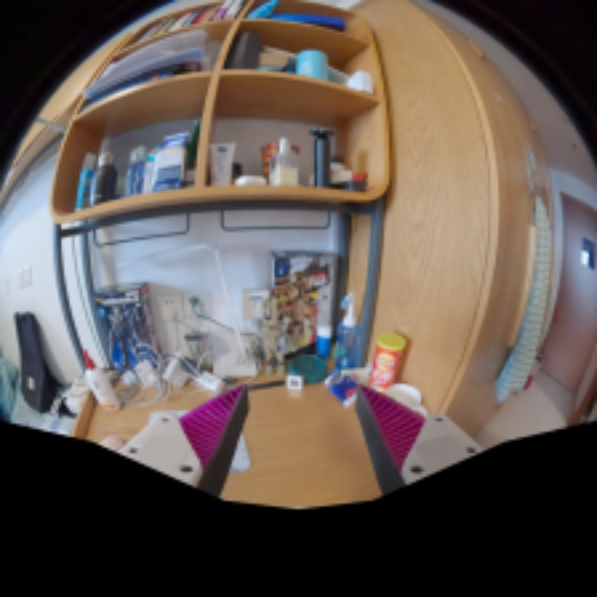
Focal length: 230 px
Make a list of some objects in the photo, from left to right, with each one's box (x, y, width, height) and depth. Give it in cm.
1. white desk lamp: [117, 243, 139, 135]; 73.6 cm
2. white power strip: [195, 373, 29, 21]; 63.6 cm
3. white tube: [211, 144, 26, 43]; 41.6 cm
4. black cylindrical bottle: [309, 128, 24, 59]; 43.2 cm
5. blue packet: [325, 370, 35, 38]; 64.9 cm
6. blue spray bottle: [336, 293, 24, 77]; 75.5 cm
7. red chip canister: [370, 333, 35, 59]; 51.2 cm

